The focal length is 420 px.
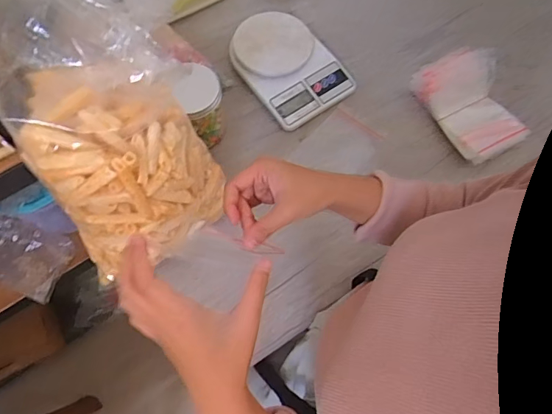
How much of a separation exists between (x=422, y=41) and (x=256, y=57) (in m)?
0.331

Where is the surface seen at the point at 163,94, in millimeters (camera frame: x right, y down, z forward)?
(-129, -128, 473)

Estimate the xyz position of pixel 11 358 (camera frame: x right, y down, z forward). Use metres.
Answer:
(-0.717, 0.410, 1.126)

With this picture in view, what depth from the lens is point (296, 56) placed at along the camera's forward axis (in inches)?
28.44

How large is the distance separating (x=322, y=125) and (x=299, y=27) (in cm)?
20.2

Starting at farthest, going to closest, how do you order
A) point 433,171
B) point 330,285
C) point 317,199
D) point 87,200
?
point 433,171 > point 330,285 > point 87,200 > point 317,199

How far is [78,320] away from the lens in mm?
1161

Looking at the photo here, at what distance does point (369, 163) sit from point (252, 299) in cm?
41.5

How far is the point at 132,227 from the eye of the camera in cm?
49.5

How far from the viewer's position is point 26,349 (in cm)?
113.6

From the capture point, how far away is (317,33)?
0.770 metres

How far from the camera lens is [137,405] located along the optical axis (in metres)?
1.528

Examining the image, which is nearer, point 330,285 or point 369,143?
point 330,285

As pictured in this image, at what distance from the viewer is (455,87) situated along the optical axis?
2.321 feet

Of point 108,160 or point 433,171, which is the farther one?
point 433,171

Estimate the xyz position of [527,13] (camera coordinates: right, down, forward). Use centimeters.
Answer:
(46.8, -36.0, 77.4)

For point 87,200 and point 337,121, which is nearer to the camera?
point 87,200

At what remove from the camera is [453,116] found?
69.1 centimetres

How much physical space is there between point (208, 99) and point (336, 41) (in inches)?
12.58

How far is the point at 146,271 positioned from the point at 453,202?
309mm

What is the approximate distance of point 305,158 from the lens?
0.689 meters

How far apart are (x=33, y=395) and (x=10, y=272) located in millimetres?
655

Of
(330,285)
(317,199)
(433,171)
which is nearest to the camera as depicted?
(317,199)
